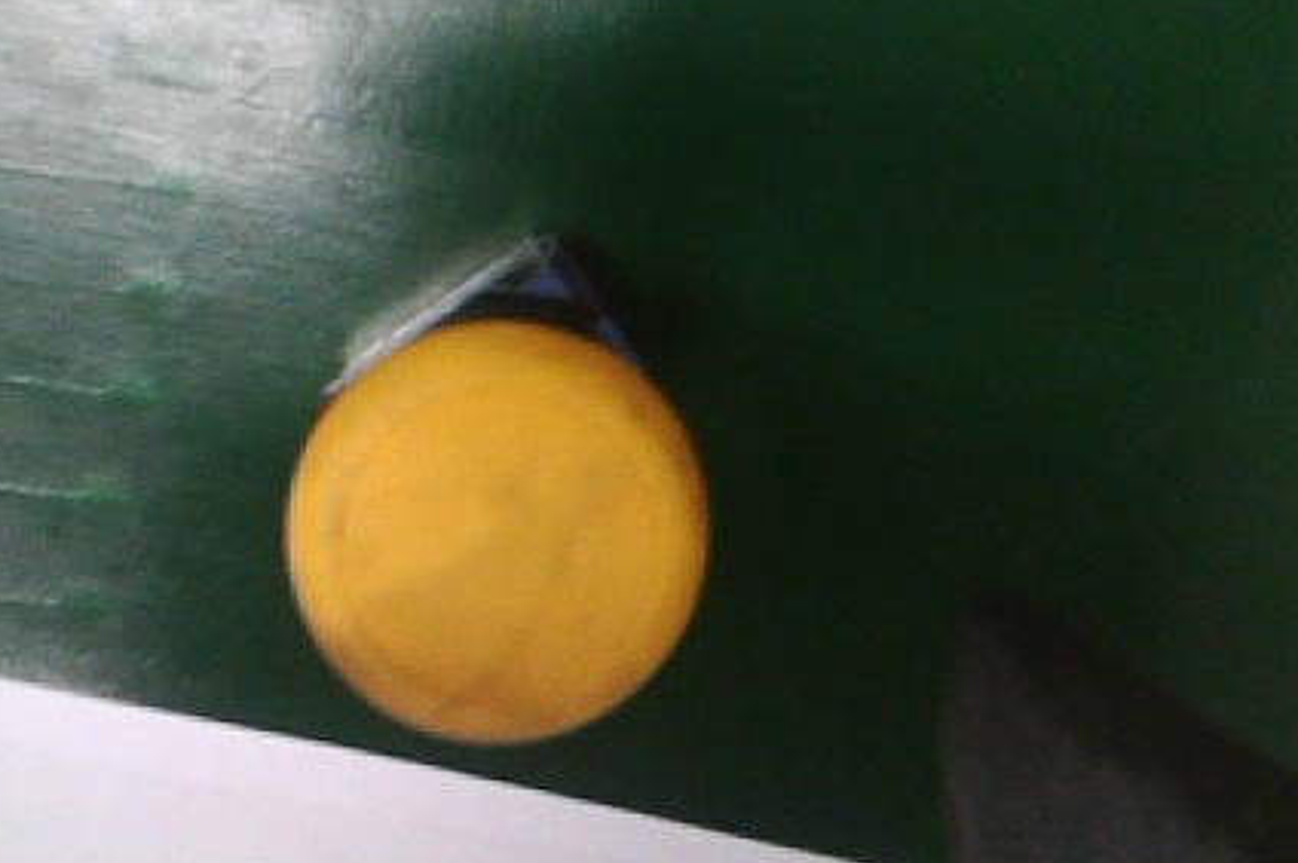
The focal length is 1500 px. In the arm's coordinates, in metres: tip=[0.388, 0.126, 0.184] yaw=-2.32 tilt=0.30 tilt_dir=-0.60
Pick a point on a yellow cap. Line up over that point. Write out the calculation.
Yellow cap: pixel (500, 527)
Spot straight below the gripper: (475, 673)
Gap right in the image ≈ 0.003 m
Gap up in the image ≈ 0.013 m
Image right, in the arm's axes = (cos(yaw), sin(yaw)) = (cos(-2.32), sin(-2.32)) = (-0.681, -0.732)
Image up, in the arm's axes = (-sin(yaw), cos(yaw)) = (0.732, -0.681)
Move = gap right × image right + gap up × image up = 0.003 × (-0.681, -0.732) + 0.013 × (0.732, -0.681) = (0.007, -0.011) m
Goal = tip + move = (0.388, 0.126) + (0.007, -0.011) = (0.395, 0.115) m
Length of the move = √(0.007² + (-0.011)²) = 0.013 m
Lined up already (within 0.02 m)? 0.013 < 0.02, so yes
